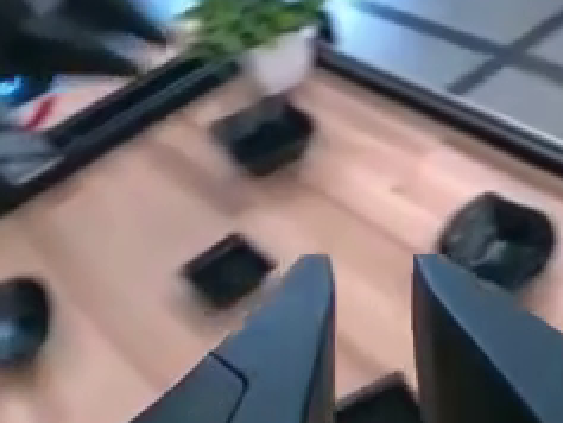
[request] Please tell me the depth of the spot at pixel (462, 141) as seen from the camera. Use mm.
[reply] 701 millimetres
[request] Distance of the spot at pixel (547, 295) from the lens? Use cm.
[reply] 55 centimetres
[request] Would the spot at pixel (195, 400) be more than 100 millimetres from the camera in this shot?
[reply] no
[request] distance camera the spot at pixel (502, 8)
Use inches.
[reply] 98 inches
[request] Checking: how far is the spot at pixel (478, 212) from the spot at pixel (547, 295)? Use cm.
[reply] 8 centimetres
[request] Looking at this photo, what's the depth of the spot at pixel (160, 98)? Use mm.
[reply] 863 millimetres
